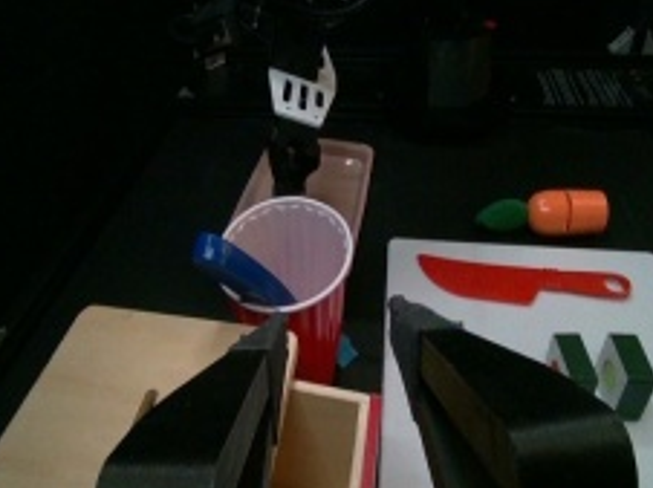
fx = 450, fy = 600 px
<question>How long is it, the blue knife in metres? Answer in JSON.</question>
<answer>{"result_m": 0.06}</answer>
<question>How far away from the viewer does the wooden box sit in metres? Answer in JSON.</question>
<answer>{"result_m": 0.21}</answer>
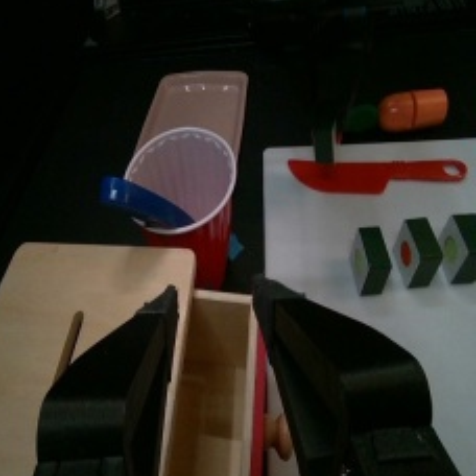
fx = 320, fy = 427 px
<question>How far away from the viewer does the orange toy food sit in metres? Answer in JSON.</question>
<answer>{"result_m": 0.38}</answer>
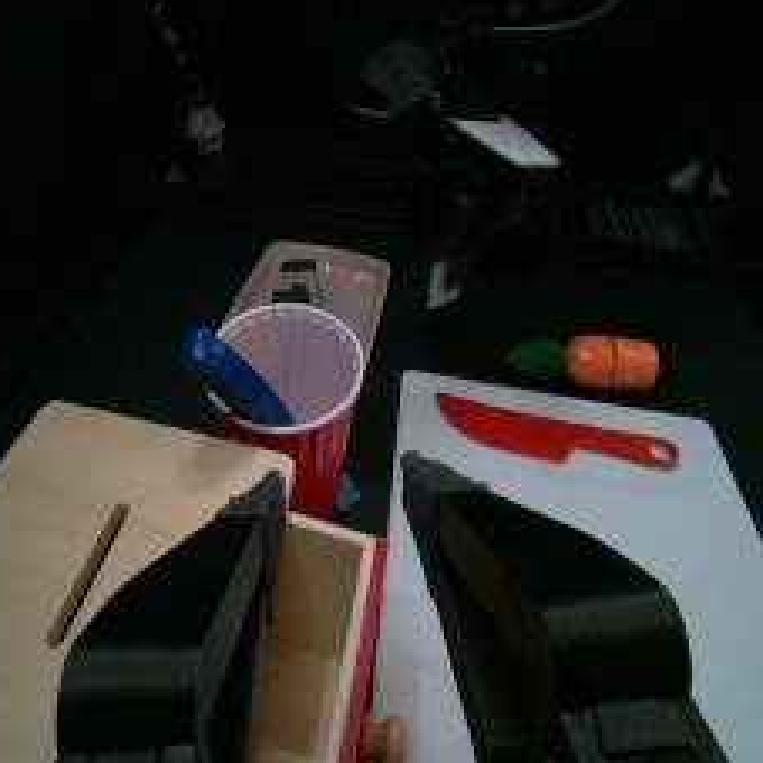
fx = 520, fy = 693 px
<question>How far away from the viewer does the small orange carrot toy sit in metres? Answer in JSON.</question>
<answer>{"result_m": 0.44}</answer>
